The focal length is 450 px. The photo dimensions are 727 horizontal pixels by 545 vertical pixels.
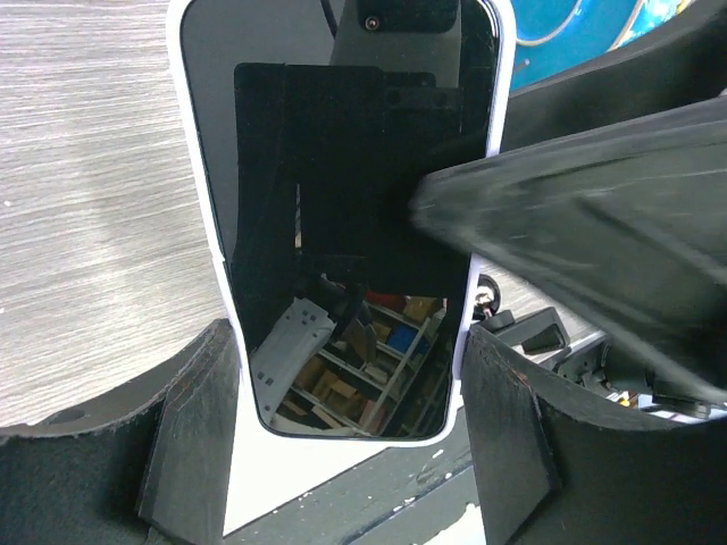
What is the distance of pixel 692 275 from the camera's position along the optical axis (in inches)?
3.72

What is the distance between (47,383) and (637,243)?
35.6 centimetres

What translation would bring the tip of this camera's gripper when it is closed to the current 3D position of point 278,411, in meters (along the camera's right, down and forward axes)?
(-0.026, 0.029, 0.005)

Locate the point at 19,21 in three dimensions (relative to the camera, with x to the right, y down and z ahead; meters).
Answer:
(-0.241, -0.177, 0.309)

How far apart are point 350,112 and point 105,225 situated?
29.2 centimetres

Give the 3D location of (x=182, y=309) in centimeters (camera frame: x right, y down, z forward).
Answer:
(-14.2, 2.7, 34.6)

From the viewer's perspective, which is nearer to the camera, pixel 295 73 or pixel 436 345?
pixel 295 73

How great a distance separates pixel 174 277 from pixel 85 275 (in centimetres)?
5.9

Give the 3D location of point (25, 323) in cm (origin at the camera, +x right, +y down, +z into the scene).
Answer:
(-23.1, 3.3, 30.0)

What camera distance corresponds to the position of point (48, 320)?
30.6 centimetres

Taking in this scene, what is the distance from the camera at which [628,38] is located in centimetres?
31.1

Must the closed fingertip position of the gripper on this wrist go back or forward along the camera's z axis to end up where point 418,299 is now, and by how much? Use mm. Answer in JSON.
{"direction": "back", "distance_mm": 20}

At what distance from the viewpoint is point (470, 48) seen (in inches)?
3.72

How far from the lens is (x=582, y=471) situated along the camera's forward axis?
6.1 centimetres

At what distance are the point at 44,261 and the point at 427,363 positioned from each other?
0.296 m

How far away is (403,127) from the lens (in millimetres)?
104

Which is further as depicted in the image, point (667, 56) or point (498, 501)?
point (667, 56)

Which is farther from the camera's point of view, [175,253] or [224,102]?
[175,253]

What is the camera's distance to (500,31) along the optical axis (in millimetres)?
92

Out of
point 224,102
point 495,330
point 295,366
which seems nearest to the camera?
point 224,102

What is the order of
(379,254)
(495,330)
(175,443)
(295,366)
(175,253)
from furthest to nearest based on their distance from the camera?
1. (175,253)
2. (495,330)
3. (295,366)
4. (379,254)
5. (175,443)

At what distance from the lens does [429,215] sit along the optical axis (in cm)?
10.8

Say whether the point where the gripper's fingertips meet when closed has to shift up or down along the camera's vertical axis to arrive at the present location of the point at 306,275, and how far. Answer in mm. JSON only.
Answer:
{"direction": "up", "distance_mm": 18}

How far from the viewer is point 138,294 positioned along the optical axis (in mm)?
332

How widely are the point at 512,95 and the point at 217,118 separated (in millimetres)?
90

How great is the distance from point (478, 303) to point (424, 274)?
0.140 meters

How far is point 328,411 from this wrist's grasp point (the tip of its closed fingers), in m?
0.031
